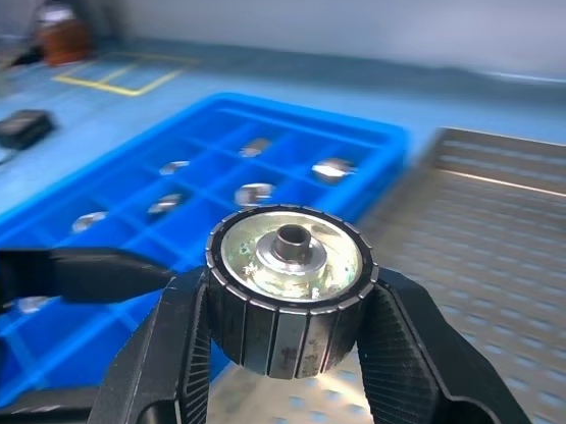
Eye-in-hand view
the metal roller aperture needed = 0.032 m
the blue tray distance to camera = 0.465 m
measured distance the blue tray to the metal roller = 0.412 m
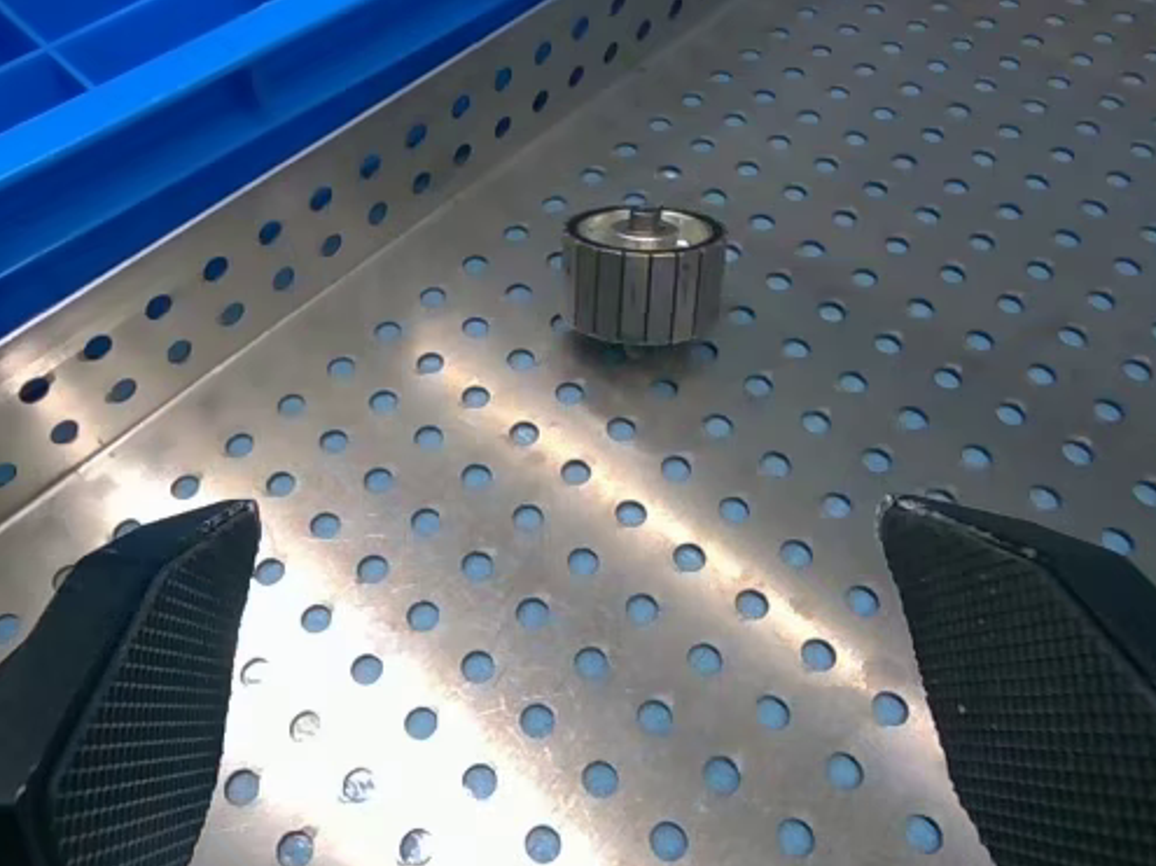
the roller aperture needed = 0.036 m
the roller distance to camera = 0.205 m
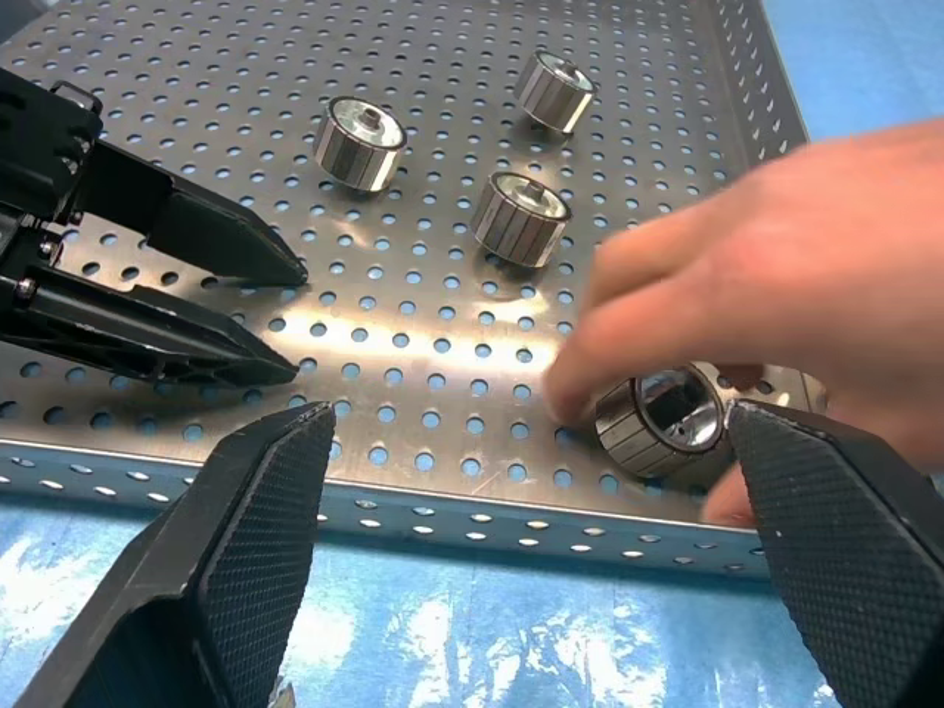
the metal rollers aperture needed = 0.034 m
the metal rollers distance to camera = 0.216 m
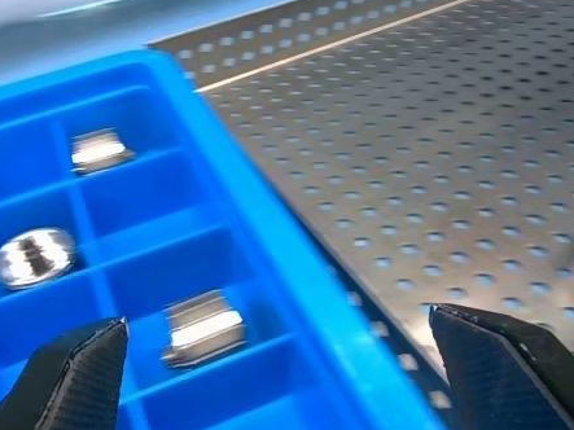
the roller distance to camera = 0.160 m
